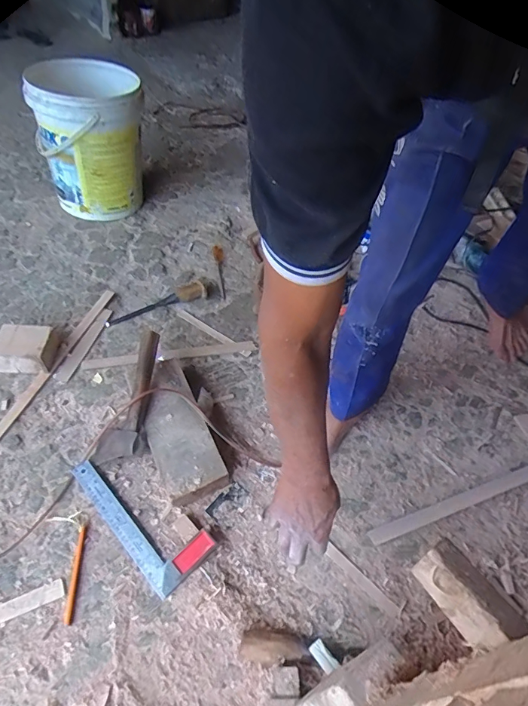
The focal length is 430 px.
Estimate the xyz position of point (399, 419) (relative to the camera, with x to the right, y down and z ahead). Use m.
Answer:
(0.315, 0.155, 1.003)

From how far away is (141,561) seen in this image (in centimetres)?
76.2

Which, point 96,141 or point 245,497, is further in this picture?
point 96,141

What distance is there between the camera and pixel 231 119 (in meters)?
1.926

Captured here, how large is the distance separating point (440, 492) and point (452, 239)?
55.2cm

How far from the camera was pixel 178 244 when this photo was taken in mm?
1351

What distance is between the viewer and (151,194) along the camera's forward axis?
1.492 metres

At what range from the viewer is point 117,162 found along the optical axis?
1267mm

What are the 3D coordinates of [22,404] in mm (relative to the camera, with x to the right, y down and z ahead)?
(-520, 111, 932)

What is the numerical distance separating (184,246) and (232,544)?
35.35 inches

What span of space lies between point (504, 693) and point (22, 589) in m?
0.761

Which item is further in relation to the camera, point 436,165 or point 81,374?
point 81,374

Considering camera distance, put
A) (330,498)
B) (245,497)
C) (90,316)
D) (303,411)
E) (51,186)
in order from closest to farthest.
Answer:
(303,411)
(330,498)
(245,497)
(90,316)
(51,186)

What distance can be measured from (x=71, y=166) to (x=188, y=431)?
888 millimetres

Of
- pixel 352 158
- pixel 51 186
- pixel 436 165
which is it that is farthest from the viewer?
pixel 51 186

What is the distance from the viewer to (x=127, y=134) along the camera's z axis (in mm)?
1220

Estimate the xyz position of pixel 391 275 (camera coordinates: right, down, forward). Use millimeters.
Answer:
(171, -104, 579)

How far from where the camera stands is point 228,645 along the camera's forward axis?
69.5 cm

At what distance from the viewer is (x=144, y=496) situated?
0.839 metres

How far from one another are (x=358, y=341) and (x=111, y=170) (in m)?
0.981

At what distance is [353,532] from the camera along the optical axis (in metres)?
0.826

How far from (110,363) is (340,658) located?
2.454 ft
